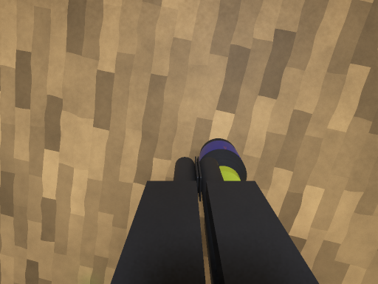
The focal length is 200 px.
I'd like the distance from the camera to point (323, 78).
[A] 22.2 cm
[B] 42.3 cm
A
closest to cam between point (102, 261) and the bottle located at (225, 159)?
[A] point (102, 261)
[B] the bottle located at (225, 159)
B
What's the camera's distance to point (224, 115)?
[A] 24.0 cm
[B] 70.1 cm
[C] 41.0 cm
A
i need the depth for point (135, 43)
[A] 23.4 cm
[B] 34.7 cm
A
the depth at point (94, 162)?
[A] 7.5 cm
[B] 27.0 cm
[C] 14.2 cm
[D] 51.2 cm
B
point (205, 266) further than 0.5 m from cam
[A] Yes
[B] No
B
